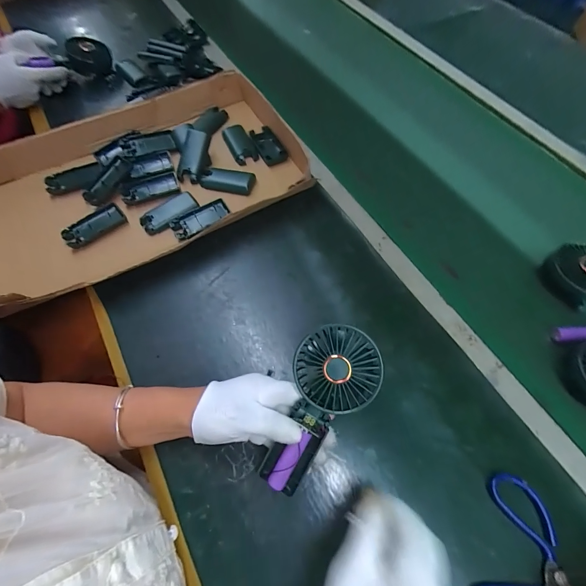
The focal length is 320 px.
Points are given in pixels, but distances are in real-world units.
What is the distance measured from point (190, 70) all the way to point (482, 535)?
917mm

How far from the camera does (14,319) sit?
582 mm

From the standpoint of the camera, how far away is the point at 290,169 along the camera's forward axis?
564mm

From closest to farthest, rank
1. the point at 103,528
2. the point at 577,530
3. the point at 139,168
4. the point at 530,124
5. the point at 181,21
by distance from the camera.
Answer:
the point at 103,528 < the point at 577,530 < the point at 139,168 < the point at 530,124 < the point at 181,21

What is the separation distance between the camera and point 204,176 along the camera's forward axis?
21.74 inches

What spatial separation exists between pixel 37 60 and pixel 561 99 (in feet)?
3.913

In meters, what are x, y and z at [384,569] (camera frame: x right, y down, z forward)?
(0.067, 0.202, 0.236)

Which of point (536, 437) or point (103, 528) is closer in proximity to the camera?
point (103, 528)

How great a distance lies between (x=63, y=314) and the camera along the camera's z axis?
59.5 centimetres

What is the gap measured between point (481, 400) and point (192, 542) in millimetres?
362

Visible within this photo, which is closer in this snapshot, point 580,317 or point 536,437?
point 536,437

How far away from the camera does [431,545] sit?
9.73 inches

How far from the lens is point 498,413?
38.4cm

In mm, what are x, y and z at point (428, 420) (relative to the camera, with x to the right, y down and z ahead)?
(162, 153, 385)

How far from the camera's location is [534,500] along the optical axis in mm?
332

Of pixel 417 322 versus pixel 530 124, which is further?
pixel 530 124

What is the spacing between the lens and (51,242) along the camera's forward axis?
1.996 feet

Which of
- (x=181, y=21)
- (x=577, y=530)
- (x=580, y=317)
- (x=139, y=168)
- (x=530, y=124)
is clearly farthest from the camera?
(x=181, y=21)

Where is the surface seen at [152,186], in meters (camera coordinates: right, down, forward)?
(-0.244, -0.185, 0.557)

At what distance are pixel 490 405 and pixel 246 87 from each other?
641mm

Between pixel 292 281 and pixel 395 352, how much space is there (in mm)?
174

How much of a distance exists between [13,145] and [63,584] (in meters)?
0.660

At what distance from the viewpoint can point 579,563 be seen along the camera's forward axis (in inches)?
12.41
